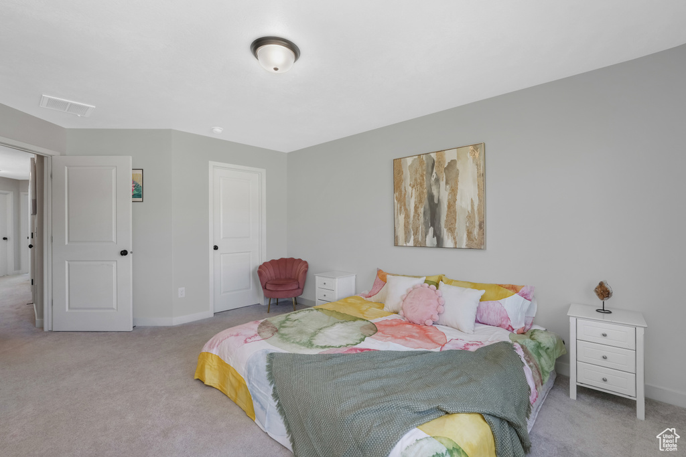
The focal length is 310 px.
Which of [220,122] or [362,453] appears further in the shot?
[220,122]

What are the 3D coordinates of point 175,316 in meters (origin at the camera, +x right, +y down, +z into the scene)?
(-2.10, 1.11, 3.93)

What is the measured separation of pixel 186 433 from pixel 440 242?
2.64m

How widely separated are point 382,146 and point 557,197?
1.94m

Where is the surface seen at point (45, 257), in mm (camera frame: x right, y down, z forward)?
(-3527, 341, 3697)

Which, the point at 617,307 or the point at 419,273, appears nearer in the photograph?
the point at 617,307

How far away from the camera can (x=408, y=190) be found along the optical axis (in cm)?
353

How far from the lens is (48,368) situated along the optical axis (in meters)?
2.73

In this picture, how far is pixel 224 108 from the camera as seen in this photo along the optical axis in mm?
3221

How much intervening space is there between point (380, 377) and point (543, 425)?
115 cm

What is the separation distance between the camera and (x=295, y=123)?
3705 millimetres

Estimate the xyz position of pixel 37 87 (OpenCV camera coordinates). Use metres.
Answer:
(-2.66, -1.23, 2.72)

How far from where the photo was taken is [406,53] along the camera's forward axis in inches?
87.8

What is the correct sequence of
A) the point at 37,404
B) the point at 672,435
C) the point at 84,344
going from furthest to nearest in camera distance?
the point at 84,344 → the point at 37,404 → the point at 672,435

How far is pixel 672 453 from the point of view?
170 cm

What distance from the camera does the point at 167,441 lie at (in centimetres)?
182

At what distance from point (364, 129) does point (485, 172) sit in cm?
162

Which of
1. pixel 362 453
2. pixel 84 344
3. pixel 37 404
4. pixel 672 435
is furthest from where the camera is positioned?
pixel 84 344

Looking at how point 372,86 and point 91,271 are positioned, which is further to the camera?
point 91,271

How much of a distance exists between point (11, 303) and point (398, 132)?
6.49m

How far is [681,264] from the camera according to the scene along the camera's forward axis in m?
2.13

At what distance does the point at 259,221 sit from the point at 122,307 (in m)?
2.05

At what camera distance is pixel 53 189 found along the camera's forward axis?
369cm
